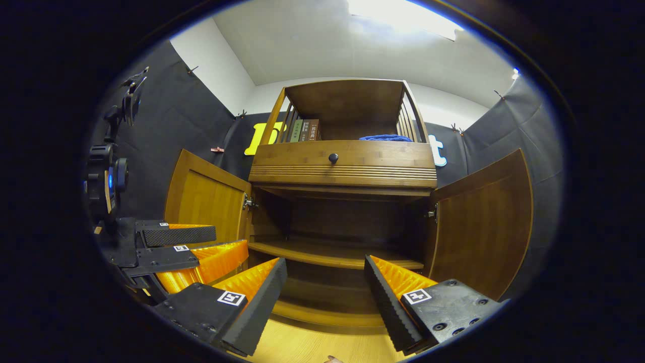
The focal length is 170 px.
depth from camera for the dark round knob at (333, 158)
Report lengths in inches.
It's roughly 16.0 in from the lens.
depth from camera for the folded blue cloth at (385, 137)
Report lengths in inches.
It's roughly 19.5 in from the lens.
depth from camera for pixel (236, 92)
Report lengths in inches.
It's roughly 52.9 in from the lens.
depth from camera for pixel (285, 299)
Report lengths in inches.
It's roughly 23.3 in from the lens.
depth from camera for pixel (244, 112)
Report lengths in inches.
It's roughly 43.7 in from the lens.
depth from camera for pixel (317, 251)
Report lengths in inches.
It's roughly 20.7 in from the lens.
